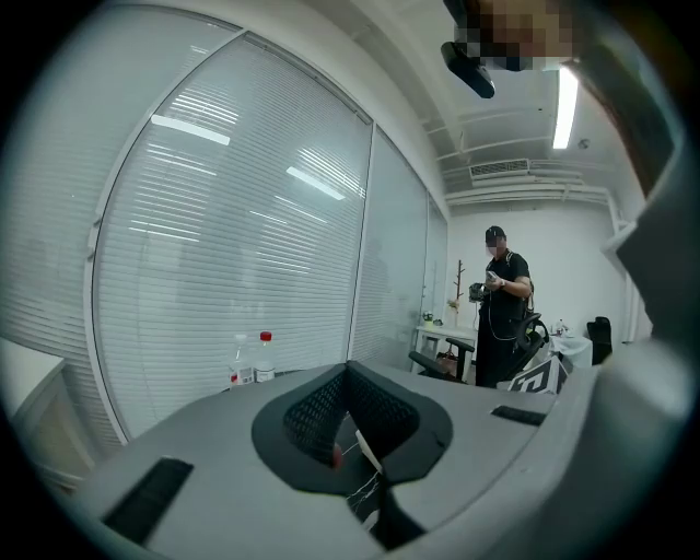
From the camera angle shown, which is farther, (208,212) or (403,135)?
(403,135)

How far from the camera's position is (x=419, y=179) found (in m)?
1.535

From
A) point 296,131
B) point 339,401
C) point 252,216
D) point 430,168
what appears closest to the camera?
point 339,401

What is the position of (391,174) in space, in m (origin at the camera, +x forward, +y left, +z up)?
(1.128, -0.318, 0.812)

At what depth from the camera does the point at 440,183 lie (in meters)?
2.118

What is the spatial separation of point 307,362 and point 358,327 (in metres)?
0.347

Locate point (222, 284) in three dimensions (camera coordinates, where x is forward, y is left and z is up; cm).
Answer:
(46.9, 42.3, -1.9)

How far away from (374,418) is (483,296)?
174.0 cm

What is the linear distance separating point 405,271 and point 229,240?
121.0 centimetres

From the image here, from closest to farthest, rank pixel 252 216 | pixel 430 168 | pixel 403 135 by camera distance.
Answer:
pixel 252 216 → pixel 403 135 → pixel 430 168

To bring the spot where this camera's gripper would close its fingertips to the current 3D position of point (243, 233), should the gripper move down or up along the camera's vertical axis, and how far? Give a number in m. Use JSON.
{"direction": "up", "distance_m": 0.213}

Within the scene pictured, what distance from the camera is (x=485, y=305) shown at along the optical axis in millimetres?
1281

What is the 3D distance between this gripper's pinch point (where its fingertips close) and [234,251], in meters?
0.571

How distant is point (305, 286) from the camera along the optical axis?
2.290 feet

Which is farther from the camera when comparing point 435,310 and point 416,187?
point 435,310

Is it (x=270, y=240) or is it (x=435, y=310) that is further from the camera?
(x=435, y=310)

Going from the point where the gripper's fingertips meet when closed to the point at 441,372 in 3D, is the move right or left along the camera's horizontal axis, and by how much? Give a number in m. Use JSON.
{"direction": "right", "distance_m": 0.441}

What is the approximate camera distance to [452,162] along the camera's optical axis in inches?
82.69

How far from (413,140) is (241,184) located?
1.929m

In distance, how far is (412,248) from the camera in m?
1.416

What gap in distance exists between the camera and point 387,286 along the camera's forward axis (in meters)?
1.133

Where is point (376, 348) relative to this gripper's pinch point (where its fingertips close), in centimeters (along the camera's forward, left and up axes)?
(98.2, -18.0, -42.9)

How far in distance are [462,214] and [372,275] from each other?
255.4 cm

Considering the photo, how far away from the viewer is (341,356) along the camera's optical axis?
2.877ft

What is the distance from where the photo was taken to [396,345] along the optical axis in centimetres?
129.8

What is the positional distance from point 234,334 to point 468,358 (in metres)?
1.627

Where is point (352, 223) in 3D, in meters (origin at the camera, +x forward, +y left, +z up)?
(0.872, -0.016, 0.304)
